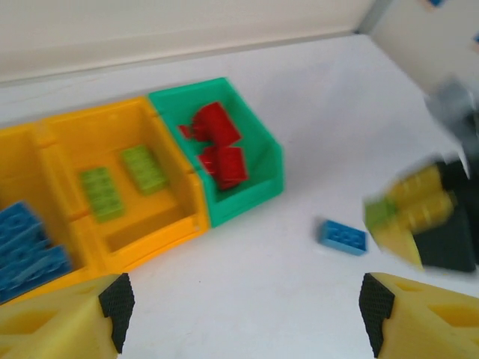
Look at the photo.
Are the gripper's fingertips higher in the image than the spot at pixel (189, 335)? Yes
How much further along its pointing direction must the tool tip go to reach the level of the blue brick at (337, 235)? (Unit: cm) Approx. 26.5 centimeters
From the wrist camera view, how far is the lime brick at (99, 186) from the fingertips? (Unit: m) Approx. 0.304 meters
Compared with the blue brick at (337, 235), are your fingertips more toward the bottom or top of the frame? Bottom
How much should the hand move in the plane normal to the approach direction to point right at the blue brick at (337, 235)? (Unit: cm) 13.2 centimeters right / 17.6 centimeters down
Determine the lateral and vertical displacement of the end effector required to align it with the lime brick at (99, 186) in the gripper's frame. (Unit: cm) 16.9 centimeters left / 8.6 centimeters down
